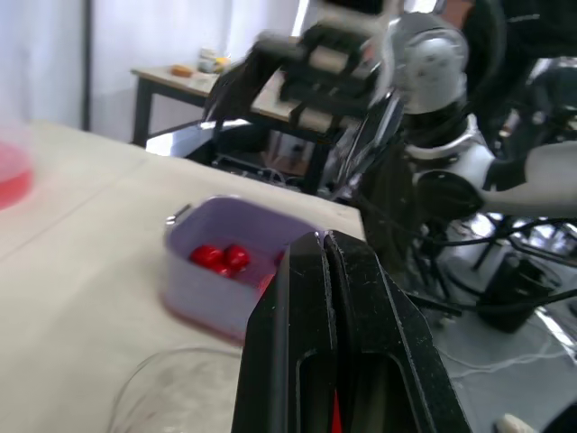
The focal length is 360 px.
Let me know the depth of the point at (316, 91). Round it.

20 centimetres.

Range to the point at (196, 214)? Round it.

37 centimetres.

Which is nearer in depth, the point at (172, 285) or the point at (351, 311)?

The point at (351, 311).

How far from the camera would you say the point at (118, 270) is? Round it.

36 centimetres.

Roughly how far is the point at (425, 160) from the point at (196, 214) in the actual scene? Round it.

23 centimetres.

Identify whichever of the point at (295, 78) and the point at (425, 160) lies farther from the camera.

The point at (425, 160).

